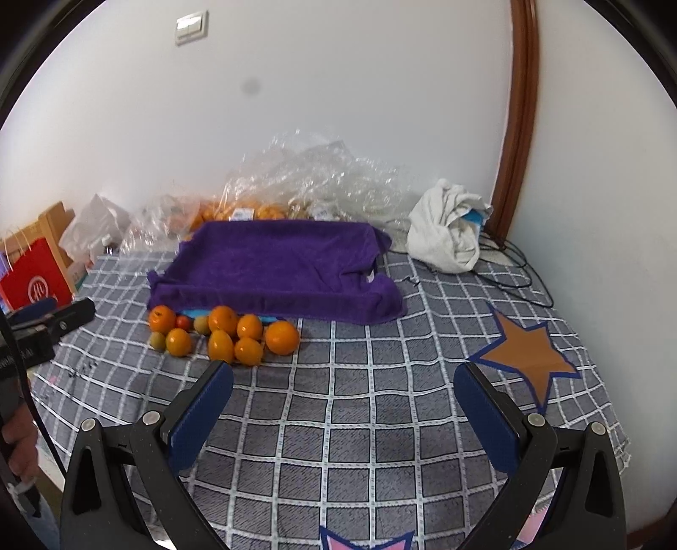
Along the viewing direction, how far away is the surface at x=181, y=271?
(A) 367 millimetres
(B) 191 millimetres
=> A
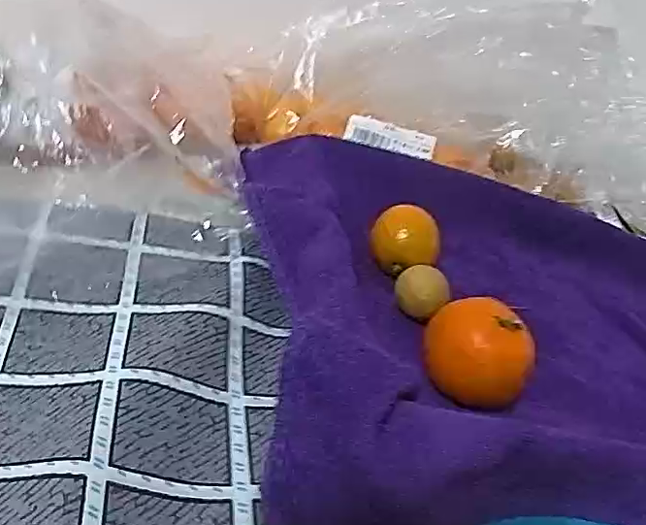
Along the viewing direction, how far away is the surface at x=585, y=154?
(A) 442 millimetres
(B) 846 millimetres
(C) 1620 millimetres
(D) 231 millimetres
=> A
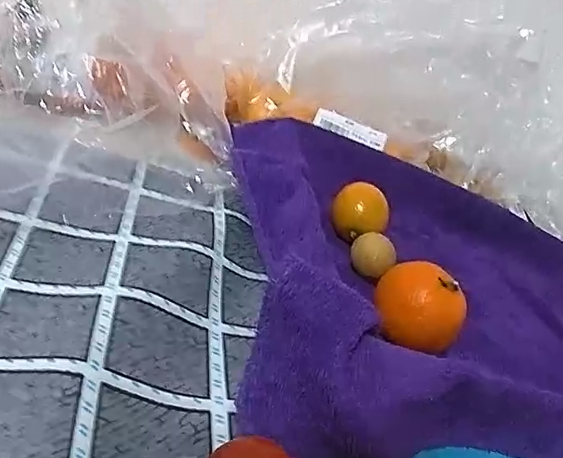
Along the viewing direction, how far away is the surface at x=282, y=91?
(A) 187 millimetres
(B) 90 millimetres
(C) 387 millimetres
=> C
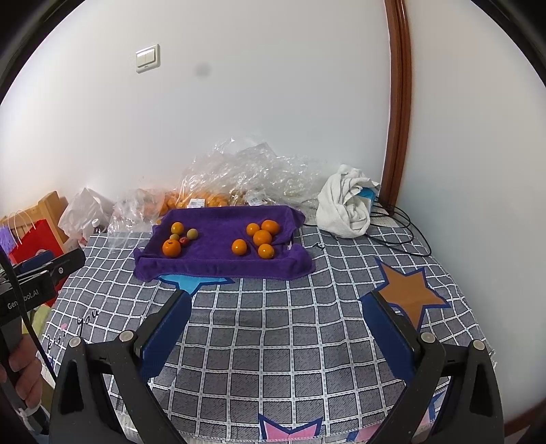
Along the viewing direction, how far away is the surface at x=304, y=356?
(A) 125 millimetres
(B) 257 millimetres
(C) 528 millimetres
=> B
